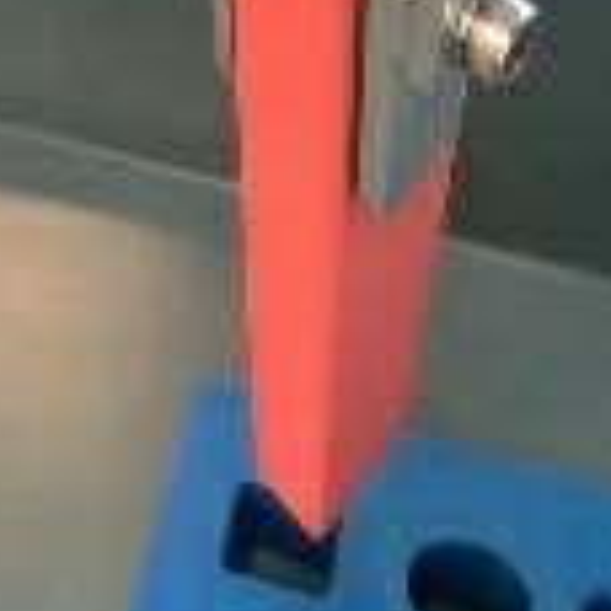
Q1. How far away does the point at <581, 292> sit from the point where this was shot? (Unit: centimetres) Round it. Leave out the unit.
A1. 43

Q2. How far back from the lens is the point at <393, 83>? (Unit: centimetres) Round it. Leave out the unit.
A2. 12

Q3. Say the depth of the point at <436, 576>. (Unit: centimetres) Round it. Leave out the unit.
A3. 34

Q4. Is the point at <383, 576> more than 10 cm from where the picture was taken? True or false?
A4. true

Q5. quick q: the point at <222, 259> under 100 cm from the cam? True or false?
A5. true

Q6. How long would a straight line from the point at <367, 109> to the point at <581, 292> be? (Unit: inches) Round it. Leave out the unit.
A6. 13

